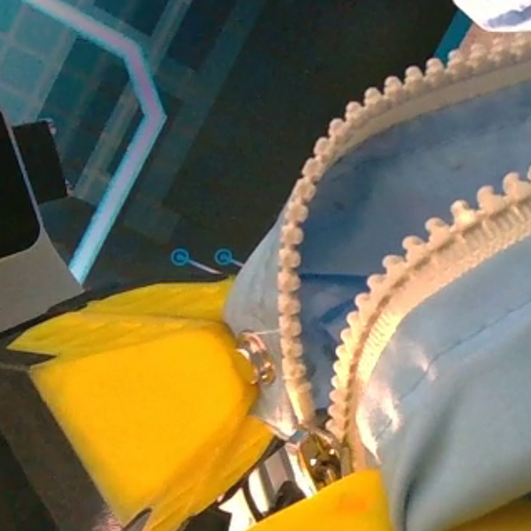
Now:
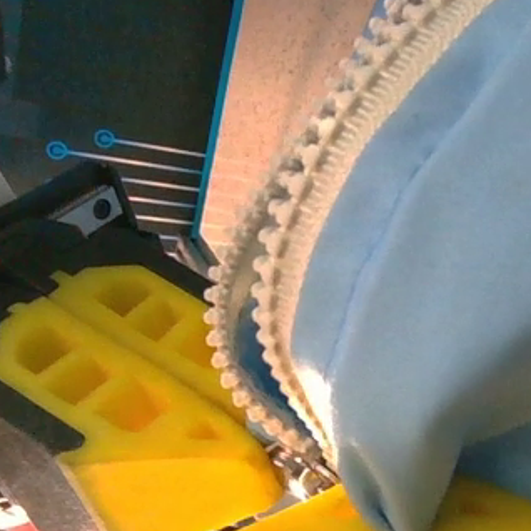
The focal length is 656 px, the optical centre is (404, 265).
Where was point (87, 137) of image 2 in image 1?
[209, 252]
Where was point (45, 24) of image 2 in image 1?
[211, 151]
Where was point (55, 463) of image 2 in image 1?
moved
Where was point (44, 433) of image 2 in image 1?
moved
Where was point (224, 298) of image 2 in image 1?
moved
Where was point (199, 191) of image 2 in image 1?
hidden
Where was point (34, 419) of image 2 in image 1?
moved
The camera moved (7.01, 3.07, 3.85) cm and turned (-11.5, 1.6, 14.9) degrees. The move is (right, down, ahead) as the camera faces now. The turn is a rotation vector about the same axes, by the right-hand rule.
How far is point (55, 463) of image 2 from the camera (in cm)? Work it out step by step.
Match in image 1: it moved, so can't triangulate
Depth ≈ 11.7 cm
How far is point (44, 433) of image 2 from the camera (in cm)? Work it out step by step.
Match in image 1: it moved, so can't triangulate
Depth ≈ 11.8 cm
